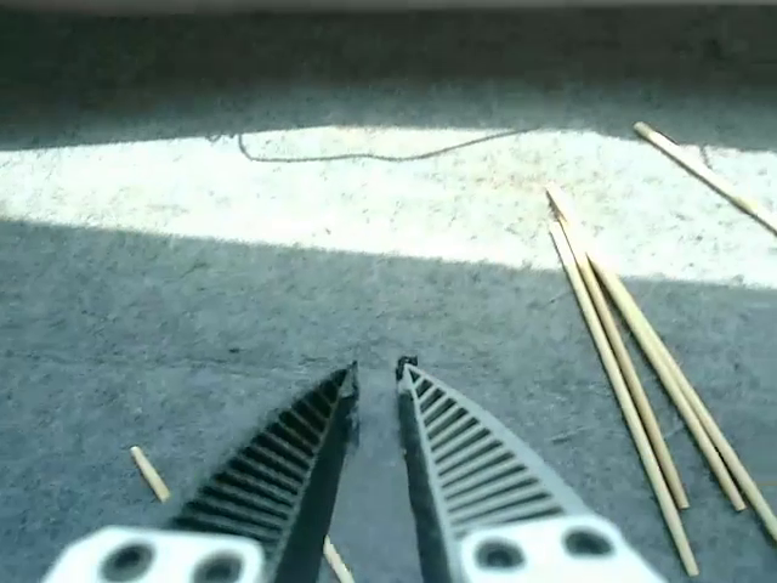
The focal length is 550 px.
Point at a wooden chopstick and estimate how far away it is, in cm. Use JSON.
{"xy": [611, 328], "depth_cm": 29.8}
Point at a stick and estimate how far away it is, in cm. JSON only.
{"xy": [670, 513], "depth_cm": 25.6}
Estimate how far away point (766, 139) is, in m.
0.348
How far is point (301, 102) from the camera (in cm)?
39.5
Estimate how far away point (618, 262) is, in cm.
31.9
